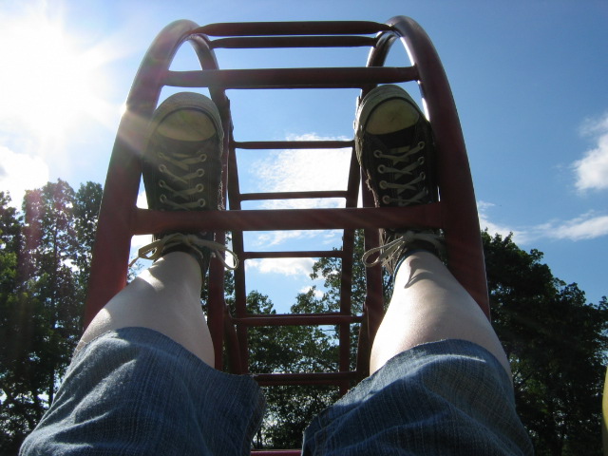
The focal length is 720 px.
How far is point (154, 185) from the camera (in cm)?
93.3
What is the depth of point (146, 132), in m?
0.912
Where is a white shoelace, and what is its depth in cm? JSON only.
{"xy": [184, 240], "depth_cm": 88.9}
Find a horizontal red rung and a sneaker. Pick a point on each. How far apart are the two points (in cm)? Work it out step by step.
Horizontal red rung: pixel (289, 219), depth ≈ 88.9 cm
Sneaker: pixel (397, 166), depth ≈ 94.7 cm
Difference across the image ≈ 15.8 cm
Depth difference = 94.7 − 88.9 = 5.8 cm
Straight-line distance = √(difference across the image² + depth difference²) = √(15.8² + 5.8²) = 16.8 cm
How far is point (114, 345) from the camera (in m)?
0.657
